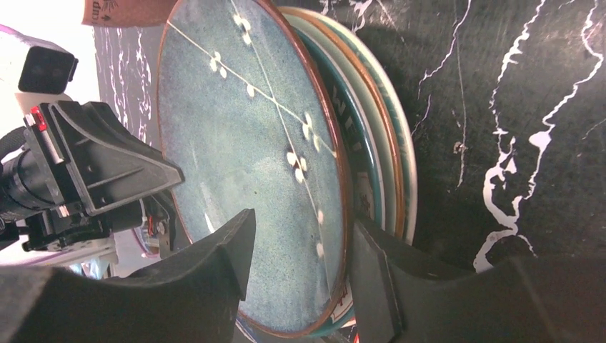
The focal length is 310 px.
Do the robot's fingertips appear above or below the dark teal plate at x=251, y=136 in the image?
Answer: below
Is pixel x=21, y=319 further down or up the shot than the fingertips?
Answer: down
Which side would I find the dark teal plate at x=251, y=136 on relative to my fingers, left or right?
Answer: left
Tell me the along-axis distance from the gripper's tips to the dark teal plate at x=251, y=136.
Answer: approximately 2.7 in
